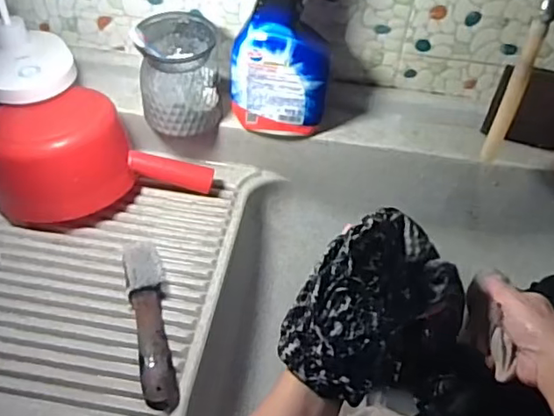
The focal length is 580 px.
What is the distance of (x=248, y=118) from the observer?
2.525 ft

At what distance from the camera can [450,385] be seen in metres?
0.691

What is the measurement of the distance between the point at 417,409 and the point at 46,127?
1.879 feet

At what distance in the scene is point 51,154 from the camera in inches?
26.02

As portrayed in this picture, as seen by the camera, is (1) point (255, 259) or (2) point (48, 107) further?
(1) point (255, 259)

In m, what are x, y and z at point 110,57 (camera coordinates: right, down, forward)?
(-0.240, -0.216, 0.837)

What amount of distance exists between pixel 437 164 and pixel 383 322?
34.5 centimetres

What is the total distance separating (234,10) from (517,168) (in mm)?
427

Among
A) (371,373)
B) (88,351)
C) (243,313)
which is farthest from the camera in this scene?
(243,313)

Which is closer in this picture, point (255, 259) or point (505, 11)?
point (505, 11)

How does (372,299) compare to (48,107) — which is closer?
(372,299)

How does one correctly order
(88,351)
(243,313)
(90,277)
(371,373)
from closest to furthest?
(371,373)
(88,351)
(90,277)
(243,313)

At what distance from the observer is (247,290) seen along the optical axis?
0.787m

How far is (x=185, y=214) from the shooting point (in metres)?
0.765

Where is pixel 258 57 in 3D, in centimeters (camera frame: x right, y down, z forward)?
(-2.3, -18.2, 70.5)

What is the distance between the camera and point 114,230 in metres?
0.727

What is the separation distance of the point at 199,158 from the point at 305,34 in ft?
0.811

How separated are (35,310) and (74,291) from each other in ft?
0.152

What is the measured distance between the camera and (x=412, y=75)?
2.593 feet

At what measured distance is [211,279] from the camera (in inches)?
26.85

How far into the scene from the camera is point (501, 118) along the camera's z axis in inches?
26.79

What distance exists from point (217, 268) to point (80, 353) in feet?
0.602

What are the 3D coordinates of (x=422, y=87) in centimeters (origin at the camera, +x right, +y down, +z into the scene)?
(20.0, -16.6, 80.4)
